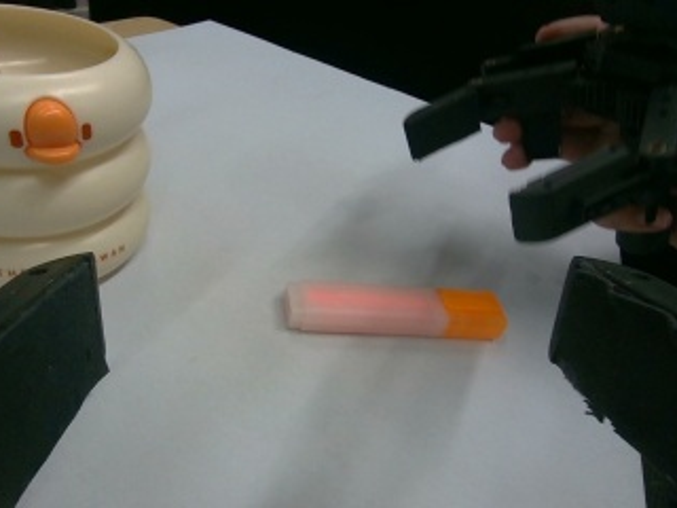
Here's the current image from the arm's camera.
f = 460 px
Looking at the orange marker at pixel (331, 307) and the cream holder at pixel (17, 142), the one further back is the orange marker.
